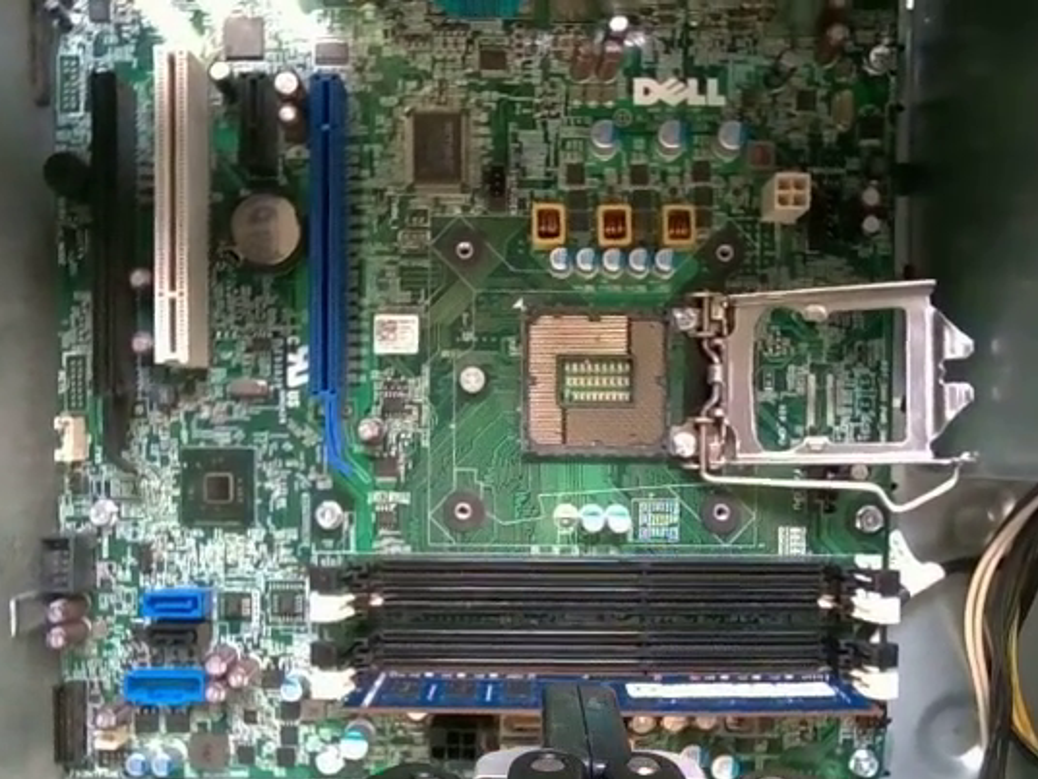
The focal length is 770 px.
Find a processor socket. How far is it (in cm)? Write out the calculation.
Pixel: (583, 378)
Edge pixels: (594, 456), (597, 314)
Apparent size = √((597 − 594)² + (456 − 314)²) = 142 px
True size ≈ 4.1 cm
Distance from the camera = focal length × true size ÷ apparent size = 770 × 4.1 ÷ 142 = 22.2 cm
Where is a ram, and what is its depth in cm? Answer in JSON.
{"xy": [715, 690], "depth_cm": 20.0}
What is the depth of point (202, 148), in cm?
21.4
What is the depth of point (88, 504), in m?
0.225
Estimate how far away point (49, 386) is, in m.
0.222
